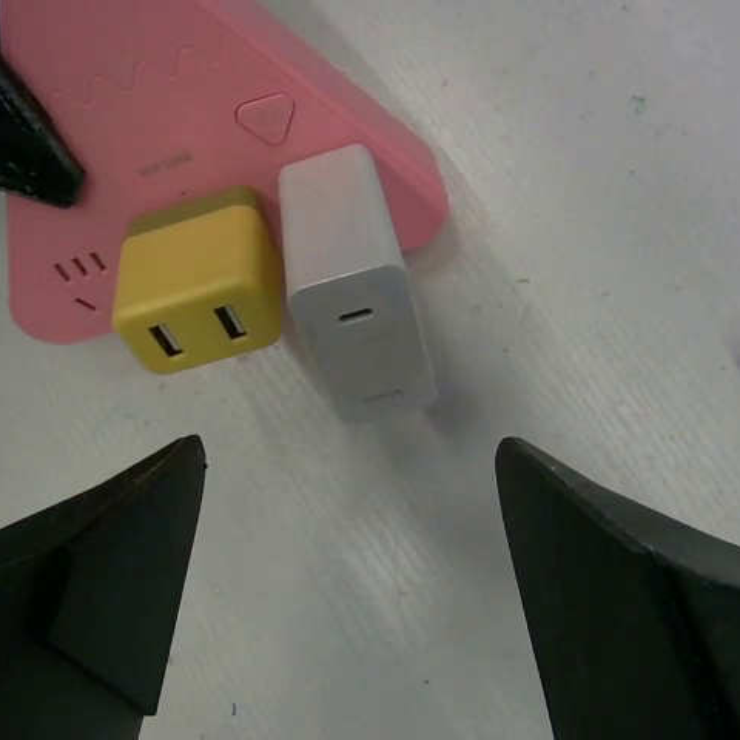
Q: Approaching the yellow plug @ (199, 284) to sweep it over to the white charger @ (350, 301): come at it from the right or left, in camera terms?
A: left
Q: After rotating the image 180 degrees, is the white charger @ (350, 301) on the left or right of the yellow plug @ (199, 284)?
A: left
